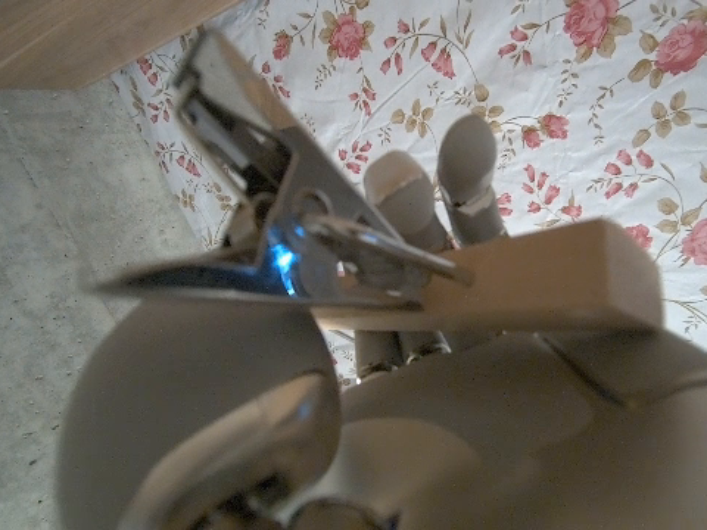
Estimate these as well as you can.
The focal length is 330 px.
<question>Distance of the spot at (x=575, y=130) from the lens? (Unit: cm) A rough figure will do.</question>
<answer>43 centimetres</answer>
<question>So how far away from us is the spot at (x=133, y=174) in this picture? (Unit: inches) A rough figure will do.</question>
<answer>34 inches</answer>
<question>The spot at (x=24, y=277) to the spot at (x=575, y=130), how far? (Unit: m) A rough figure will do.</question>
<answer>0.98 metres</answer>
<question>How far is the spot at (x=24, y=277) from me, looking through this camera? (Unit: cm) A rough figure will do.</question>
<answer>69 centimetres</answer>
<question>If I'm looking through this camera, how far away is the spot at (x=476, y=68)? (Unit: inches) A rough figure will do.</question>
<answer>18 inches</answer>
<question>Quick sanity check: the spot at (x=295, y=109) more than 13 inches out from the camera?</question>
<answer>yep</answer>
